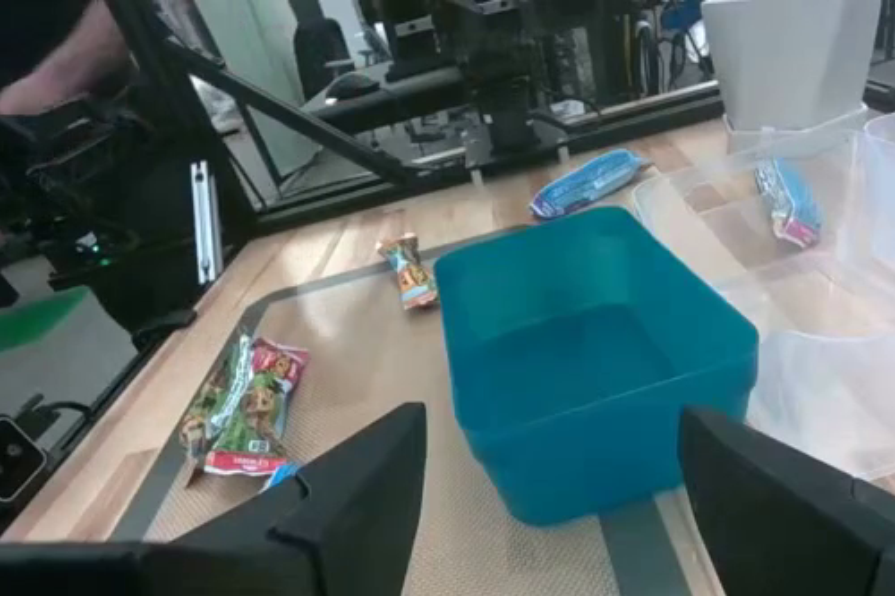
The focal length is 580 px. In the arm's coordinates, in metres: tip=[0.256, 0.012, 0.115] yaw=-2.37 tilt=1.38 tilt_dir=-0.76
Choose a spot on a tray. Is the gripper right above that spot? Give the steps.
Tray: at (596, 358)
Going straight down, the gripper lands: below the picture
Gap right in the picture: about 0.020 m
Gap up in the picture: about 0.209 m
Picture right, in the arm's axes = (cos(yaw), sin(yaw)) = (cos(-2.37), sin(-2.37)) = (-0.717, -0.697)
Picture up, in the arm's axes = (-sin(yaw), cos(yaw)) = (0.697, -0.717)
Move = gap right * picture right + gap up * picture up = 0.020 * (-0.717, -0.697) + 0.209 * (0.697, -0.717) = (0.131, -0.164) m
Goal = tip + move = (0.256, 0.012) + (0.131, -0.164) = (0.387, -0.152) m
Length of the move = sqrt(0.131^2 + (-0.164)^2) = 0.210 m
Lined up (within 0.02 m)? 0.210 >= 0.02, so no
